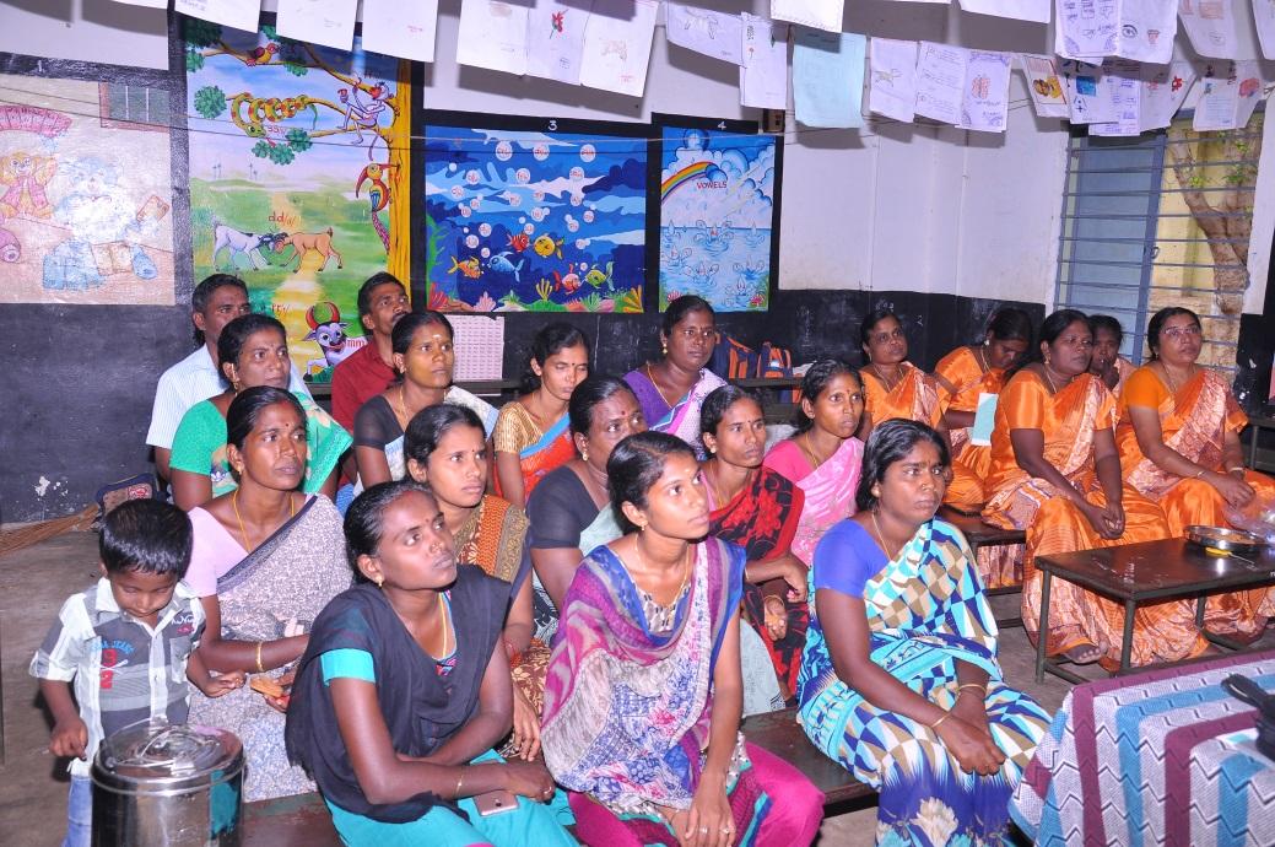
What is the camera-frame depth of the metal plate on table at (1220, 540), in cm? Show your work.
Edges: (1186, 537), (1265, 544)
True size across the line of sight: about 35.9 cm
Size in the image = sqrt((1265 - 1186)^2 + (544 - 537)^2) = 79 px
Focal length: about 1070 px
Distance = focal length * true size / size in the image = 1070 * 35.9 / 79 = 486.2 cm
